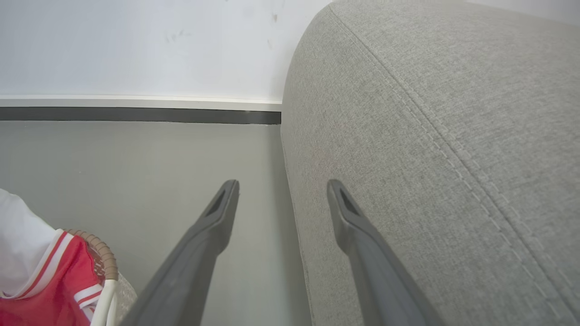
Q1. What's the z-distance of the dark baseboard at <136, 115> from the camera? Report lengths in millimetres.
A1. 533 mm.

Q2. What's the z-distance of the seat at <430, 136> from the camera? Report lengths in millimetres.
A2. 125 mm.

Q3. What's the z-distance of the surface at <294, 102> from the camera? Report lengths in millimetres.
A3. 308 mm.

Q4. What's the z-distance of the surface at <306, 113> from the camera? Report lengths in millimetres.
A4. 258 mm.

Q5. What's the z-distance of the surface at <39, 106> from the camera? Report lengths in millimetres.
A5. 486 mm.

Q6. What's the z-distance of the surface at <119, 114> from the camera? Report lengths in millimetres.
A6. 525 mm.

